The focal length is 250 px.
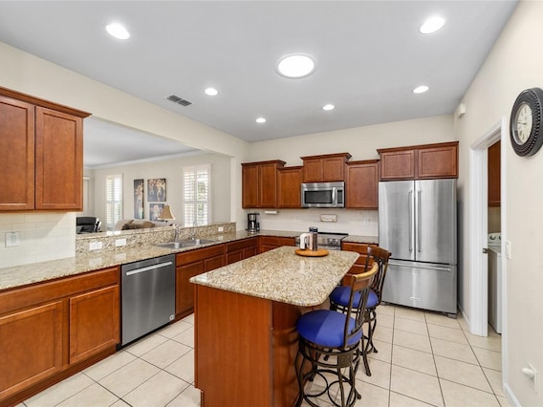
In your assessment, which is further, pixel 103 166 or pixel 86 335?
pixel 103 166

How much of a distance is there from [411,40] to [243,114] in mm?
2362

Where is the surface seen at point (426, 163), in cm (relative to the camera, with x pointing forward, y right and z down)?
(336, 213, -54)

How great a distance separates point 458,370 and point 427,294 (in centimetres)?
124

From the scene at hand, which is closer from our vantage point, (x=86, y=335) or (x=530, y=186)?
(x=530, y=186)

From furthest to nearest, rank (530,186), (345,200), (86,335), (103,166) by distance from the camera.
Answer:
1. (103,166)
2. (345,200)
3. (86,335)
4. (530,186)

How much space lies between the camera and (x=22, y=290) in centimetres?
186

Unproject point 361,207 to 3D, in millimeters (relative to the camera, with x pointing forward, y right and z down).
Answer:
(4023, 1474, 69)

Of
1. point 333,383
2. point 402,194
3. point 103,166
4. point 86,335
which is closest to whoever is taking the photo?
point 333,383

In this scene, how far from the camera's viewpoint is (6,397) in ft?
5.94

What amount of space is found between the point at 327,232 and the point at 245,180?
196cm

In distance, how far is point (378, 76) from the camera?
8.75ft

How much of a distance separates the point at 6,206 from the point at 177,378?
6.39ft

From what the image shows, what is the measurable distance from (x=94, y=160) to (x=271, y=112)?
669 cm

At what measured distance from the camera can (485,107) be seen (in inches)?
91.2

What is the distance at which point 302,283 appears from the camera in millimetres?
1631

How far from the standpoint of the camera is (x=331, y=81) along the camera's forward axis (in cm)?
278

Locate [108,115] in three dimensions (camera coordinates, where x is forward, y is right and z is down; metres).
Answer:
(2.91, -1.86, -1.01)

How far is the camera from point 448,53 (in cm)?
223

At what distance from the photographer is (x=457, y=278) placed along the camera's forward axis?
10.7 feet

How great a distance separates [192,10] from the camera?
1791 mm

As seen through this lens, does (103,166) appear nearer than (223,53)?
No

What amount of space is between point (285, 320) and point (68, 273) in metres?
1.82
